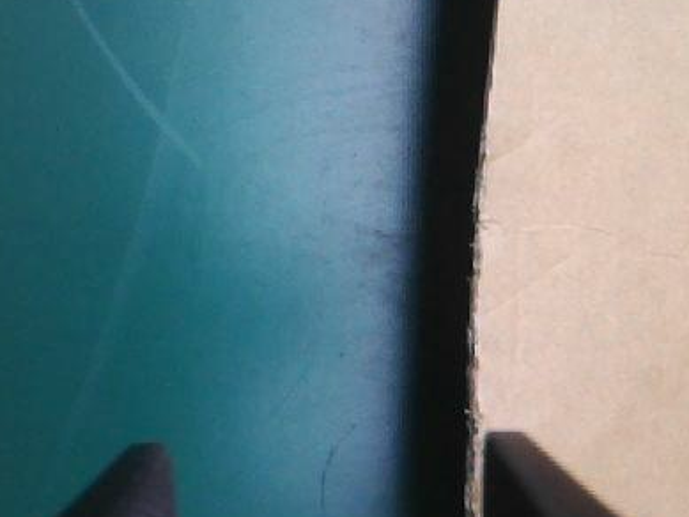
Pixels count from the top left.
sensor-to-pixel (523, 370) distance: 24.3 centimeters.
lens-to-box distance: 25.8 centimeters.
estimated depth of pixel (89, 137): 23.6 centimeters.
